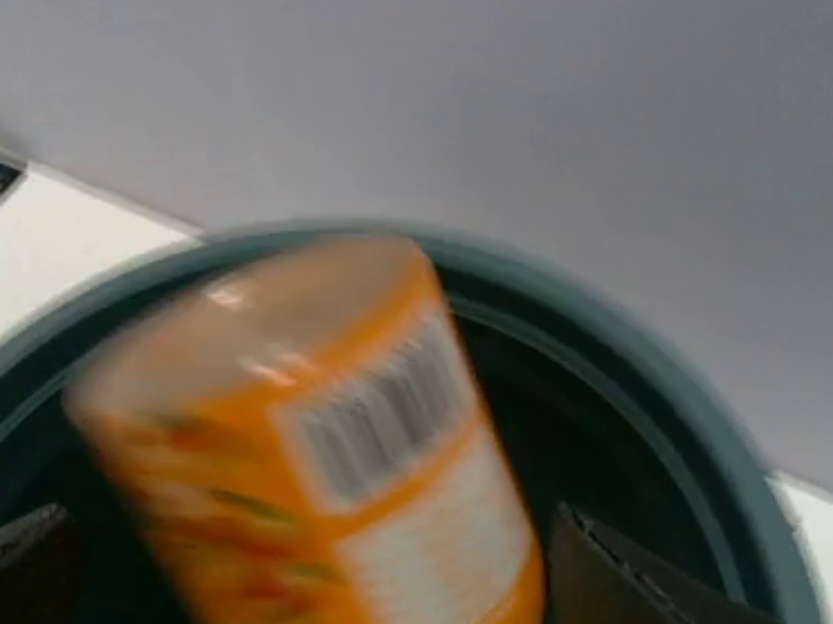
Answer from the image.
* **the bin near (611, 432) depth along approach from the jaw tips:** 57 mm
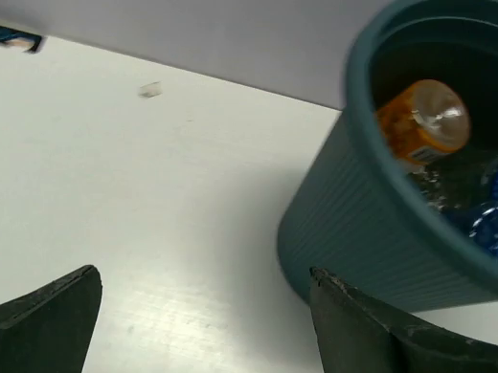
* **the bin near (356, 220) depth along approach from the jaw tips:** 85 mm
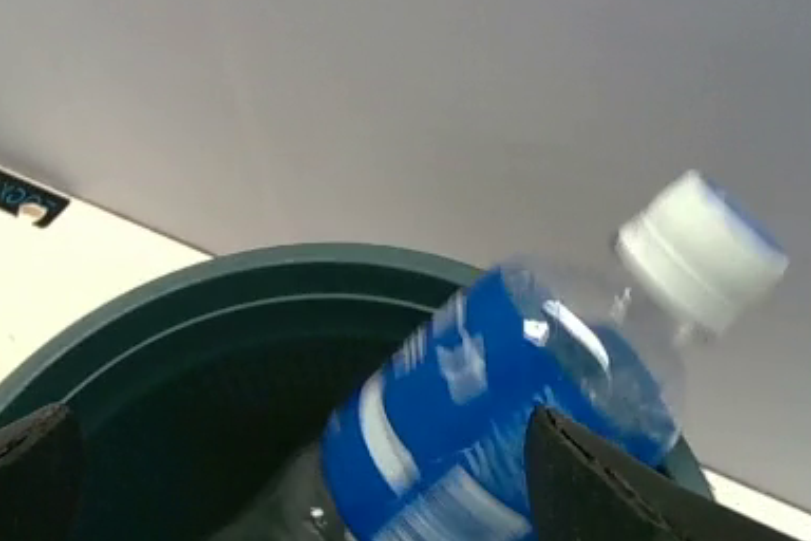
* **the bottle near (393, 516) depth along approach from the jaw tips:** 14 mm
